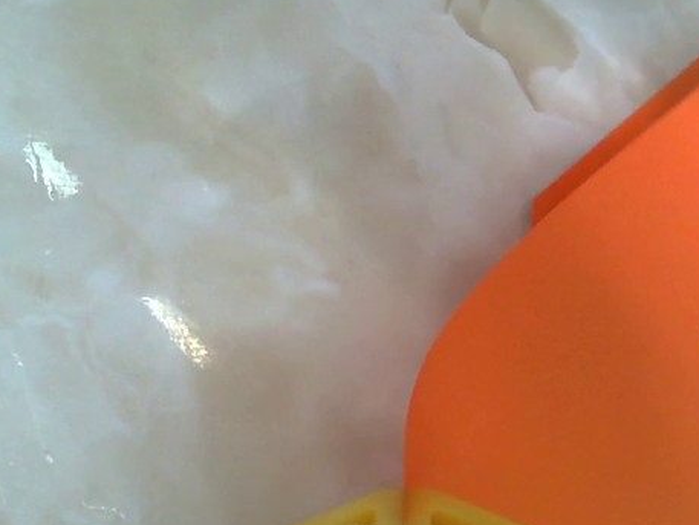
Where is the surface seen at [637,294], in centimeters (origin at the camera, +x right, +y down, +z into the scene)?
(7.2, 0.8, 14.4)

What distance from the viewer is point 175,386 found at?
124mm

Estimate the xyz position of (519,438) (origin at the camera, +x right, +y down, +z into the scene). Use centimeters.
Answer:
(3.8, 3.9, 13.0)

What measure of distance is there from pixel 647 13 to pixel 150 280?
0.510ft

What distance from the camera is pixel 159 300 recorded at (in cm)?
12.7

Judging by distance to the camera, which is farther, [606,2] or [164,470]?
[606,2]

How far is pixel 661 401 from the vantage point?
0.453 feet

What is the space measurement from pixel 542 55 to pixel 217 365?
0.115 m

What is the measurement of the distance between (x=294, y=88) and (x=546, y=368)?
0.288 feet

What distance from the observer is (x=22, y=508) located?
4.49 inches

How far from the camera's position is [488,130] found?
15.2 centimetres

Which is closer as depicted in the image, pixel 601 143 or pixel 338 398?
pixel 338 398

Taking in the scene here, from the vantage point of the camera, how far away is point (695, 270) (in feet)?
0.485

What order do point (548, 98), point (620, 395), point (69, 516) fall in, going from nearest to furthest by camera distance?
point (69, 516) → point (620, 395) → point (548, 98)

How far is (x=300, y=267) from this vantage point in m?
0.135

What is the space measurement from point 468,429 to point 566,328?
3.5cm

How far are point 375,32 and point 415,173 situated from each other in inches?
1.46

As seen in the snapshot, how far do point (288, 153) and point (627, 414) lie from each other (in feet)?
0.329

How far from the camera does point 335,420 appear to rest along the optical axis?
0.128 metres

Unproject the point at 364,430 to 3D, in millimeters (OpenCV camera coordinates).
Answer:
(3, 37, 129)

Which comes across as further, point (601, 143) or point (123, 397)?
point (601, 143)

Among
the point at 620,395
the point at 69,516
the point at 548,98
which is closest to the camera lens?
the point at 69,516

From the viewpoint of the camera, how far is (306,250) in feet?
0.445
